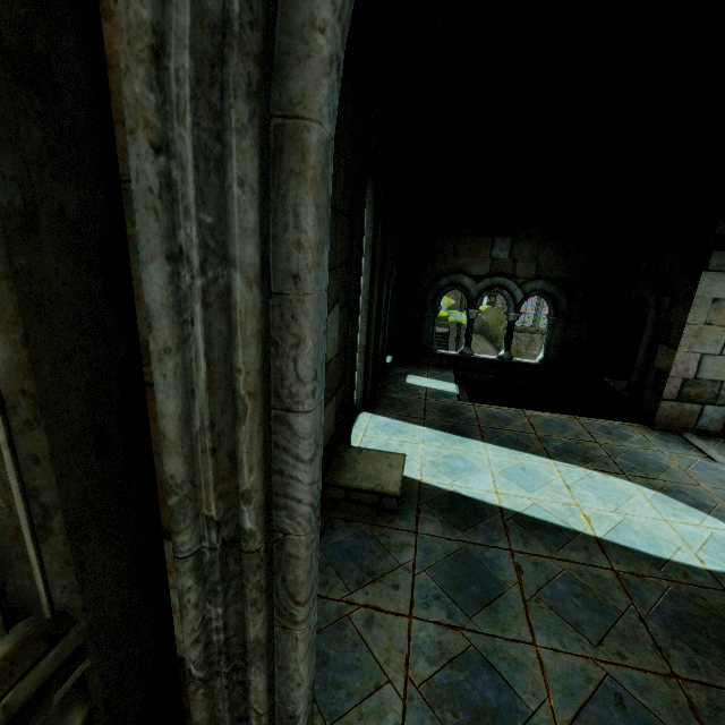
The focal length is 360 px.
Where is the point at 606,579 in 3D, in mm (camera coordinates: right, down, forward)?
(2261, 2009, 3357)

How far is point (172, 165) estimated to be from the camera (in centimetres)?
67

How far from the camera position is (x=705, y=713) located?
238 cm

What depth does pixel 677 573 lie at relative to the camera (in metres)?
3.47

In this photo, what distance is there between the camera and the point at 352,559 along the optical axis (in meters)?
3.40

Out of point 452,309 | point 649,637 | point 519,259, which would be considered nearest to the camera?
point 649,637

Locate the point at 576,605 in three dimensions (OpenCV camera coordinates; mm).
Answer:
(1814, 2065, 3080)

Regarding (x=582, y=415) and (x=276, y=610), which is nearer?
(x=276, y=610)

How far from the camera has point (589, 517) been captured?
418cm

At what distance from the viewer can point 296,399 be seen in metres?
0.92

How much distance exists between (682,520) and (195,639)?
541cm

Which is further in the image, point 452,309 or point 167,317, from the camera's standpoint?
point 452,309

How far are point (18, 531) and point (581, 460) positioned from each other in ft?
20.4

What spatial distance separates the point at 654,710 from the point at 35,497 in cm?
366

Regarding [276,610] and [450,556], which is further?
[450,556]

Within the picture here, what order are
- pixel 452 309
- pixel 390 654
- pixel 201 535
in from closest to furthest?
1. pixel 201 535
2. pixel 390 654
3. pixel 452 309

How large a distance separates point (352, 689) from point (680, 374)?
7.02m

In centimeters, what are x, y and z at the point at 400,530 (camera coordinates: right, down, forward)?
(40, 176, 379)

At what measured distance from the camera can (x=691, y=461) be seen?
5555 mm

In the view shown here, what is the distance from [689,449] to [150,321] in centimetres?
794

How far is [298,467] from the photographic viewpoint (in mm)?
979

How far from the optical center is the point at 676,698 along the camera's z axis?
8.05ft

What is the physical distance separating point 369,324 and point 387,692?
479 cm
